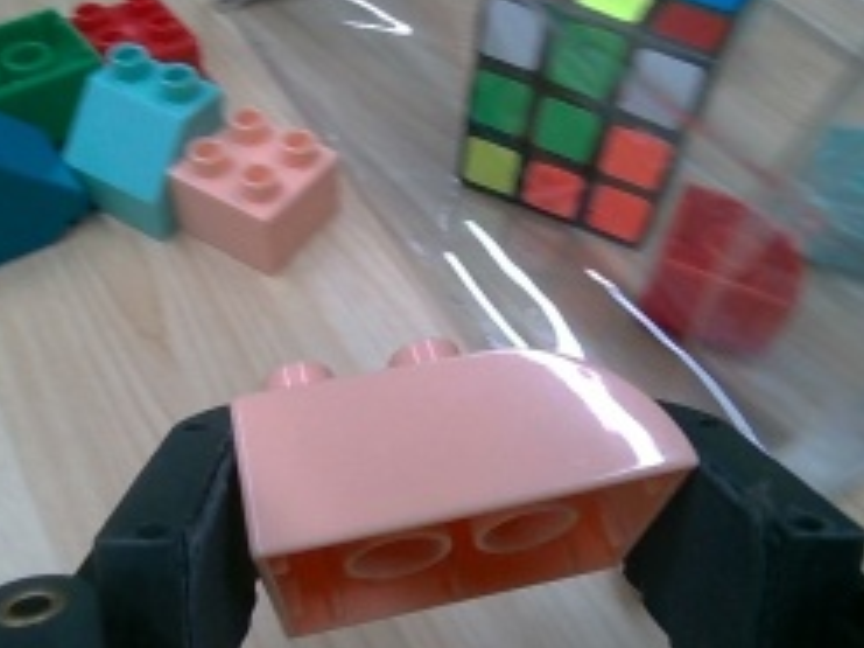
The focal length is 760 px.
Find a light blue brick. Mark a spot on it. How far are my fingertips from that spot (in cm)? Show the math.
Where the fingertips would meet: at (440, 448), depth: about 11.2 cm
Light blue brick: at (152, 106), depth: about 18.9 cm
Forward = object depth - fingertip depth = 18.9 - 11.2 = 7.7 cm
Right of the fingertips: about -6.6 cm
Down from the fingertips: about -8.0 cm
Total distance = sqrt(forward^2 + right^2 + down^2) = sqrt(7.7^2 + (-6.6)^2 + (-8.0)^2) = 12.9 cm
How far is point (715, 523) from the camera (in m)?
0.074
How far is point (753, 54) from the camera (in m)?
0.266
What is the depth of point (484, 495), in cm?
7.0
